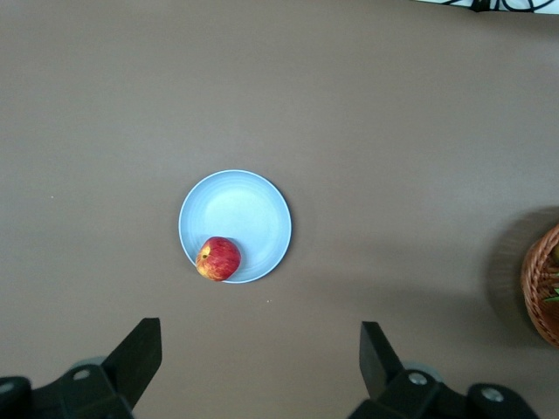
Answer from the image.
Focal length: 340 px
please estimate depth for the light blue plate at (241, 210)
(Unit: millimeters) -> The depth of the light blue plate at (241, 210) is 607 mm.
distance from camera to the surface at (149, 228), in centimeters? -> The surface at (149, 228) is at a depth of 62.9 cm.
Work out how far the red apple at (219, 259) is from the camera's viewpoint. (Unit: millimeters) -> Looking through the camera, the red apple at (219, 259) is about 559 mm away.
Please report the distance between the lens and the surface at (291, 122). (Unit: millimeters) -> Along the camera's viewing axis, the surface at (291, 122) is 600 mm out.
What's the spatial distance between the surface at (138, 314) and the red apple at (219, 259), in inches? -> The estimated distance from the red apple at (219, 259) to the surface at (138, 314) is 8.7 in.
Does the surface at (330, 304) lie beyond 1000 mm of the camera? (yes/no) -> no
